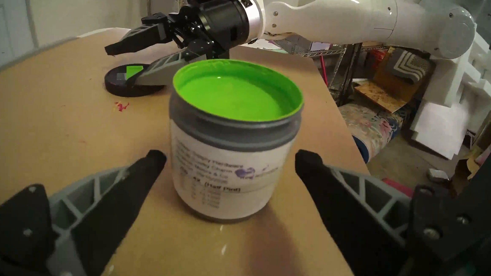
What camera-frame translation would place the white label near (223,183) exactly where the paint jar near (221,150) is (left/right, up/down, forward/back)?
0.0 centimetres to the left, then 1.9 centimetres up, then 1.1 centimetres back

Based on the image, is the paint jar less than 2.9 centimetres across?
no

